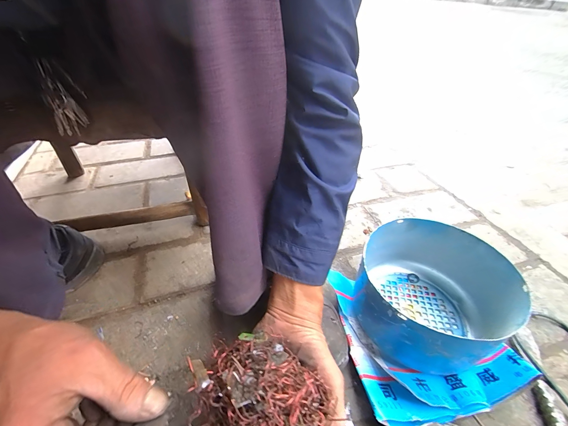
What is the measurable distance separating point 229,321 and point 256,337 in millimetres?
183

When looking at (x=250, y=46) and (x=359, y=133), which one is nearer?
(x=250, y=46)

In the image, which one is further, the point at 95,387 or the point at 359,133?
the point at 359,133

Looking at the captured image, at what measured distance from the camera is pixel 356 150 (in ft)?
0.89

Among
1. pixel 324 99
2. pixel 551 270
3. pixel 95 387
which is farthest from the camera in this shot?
pixel 551 270

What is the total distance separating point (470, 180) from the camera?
1.20 metres

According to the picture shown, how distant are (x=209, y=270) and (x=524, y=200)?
1096 millimetres

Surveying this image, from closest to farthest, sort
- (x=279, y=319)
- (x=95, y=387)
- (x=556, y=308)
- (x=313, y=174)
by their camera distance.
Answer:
(x=95, y=387)
(x=313, y=174)
(x=279, y=319)
(x=556, y=308)

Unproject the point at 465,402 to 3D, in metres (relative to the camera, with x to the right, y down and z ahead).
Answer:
(0.222, 0.232, 0.324)

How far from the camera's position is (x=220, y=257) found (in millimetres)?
247

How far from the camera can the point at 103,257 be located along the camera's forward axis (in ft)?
1.63

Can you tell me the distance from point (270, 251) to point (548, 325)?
0.47 m

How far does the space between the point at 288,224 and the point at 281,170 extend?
57mm

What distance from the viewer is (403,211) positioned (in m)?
0.63

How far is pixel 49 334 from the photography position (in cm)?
18.0

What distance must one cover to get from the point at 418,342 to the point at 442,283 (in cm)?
18.5

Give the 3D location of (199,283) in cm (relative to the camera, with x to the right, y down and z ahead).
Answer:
(-15.0, 12.6, 46.9)

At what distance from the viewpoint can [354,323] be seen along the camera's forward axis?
40.8 centimetres

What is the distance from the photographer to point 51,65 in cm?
32.8

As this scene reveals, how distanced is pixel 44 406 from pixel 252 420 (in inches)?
5.30

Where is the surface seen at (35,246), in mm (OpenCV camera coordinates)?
(-312, 42, 329)

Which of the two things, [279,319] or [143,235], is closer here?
[279,319]

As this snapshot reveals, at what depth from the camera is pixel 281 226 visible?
284 mm
